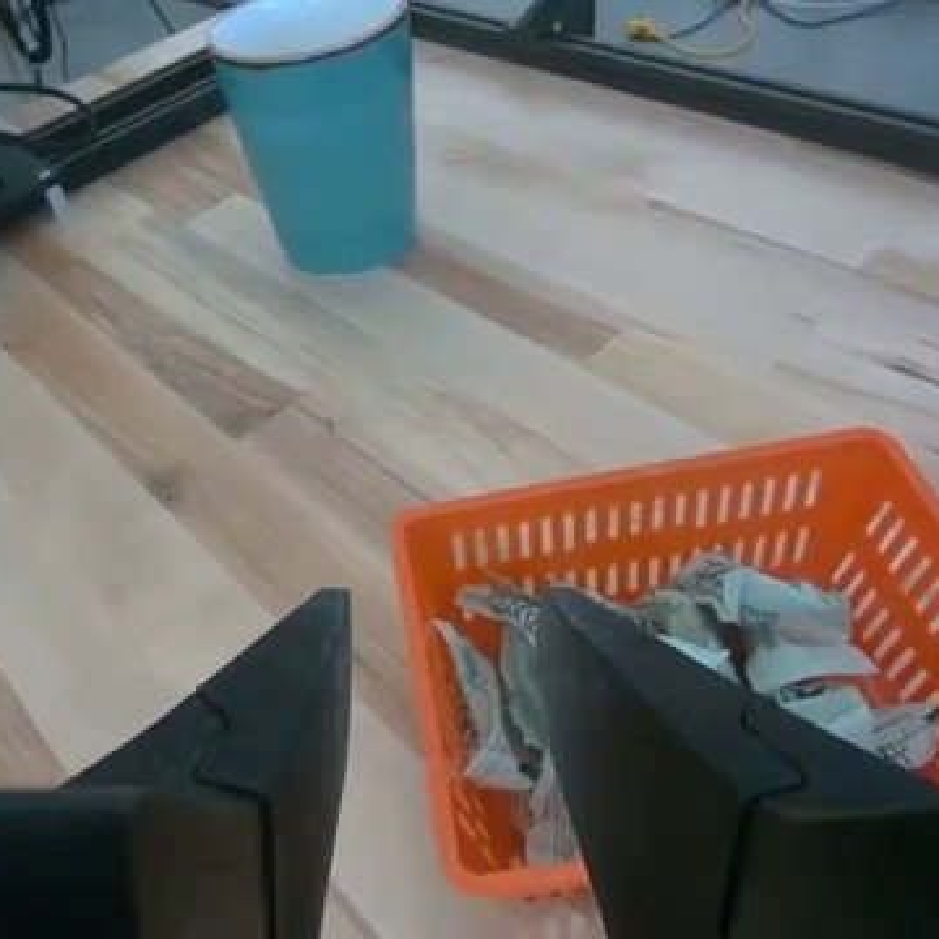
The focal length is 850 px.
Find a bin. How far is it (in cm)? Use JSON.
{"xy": [885, 564], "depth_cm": 25.6}
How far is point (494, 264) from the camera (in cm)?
44.0
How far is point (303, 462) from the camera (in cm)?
36.4
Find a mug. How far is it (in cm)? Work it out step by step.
Location: (319, 131)
Opposite edges: (238, 140), (412, 131)
Size in pixels = √((412 − 238)² + (140 − 131)²) = 174 px
Real size ≈ 8.5 cm
Depth = focal length × real size ÷ size in pixels = 850 × 8.5 ÷ 174 = 41.5 cm
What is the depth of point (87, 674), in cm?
30.9
